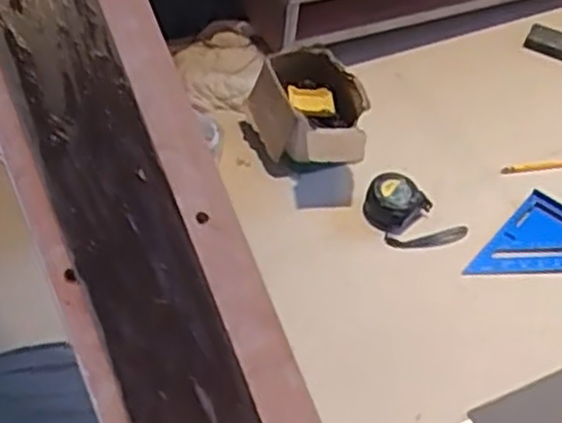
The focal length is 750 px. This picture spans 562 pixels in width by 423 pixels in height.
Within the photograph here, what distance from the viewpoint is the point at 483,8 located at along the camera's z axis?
124.1 cm

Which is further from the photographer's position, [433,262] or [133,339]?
[433,262]

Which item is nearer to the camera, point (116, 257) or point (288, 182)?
point (116, 257)

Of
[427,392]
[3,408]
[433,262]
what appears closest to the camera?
[3,408]

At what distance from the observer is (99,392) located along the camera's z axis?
0.38m

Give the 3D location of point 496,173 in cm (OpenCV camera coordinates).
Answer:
(30.7, -5.4, 106.6)

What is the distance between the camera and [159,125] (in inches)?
16.62

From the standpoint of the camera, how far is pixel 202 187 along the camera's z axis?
1.385 ft

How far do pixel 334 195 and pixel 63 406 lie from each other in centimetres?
52.7

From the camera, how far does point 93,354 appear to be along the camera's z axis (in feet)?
1.25

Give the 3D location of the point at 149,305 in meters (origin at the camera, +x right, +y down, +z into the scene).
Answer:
(-0.068, 0.048, 0.392)

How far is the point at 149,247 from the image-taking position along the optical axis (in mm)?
401

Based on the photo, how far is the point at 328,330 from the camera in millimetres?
899

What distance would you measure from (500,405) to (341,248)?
11.20 inches

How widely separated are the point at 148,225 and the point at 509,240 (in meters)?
0.68

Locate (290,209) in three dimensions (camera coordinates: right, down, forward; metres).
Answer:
(0.013, -0.002, 1.037)

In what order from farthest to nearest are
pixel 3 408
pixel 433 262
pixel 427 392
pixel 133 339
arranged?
pixel 433 262 > pixel 427 392 > pixel 3 408 > pixel 133 339

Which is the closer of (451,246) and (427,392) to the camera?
(427,392)

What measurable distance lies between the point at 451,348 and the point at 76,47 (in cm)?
61.7

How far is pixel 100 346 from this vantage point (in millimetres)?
384

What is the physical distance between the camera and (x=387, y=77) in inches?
45.17

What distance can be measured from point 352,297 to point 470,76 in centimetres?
44.9

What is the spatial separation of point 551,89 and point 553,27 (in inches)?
5.67
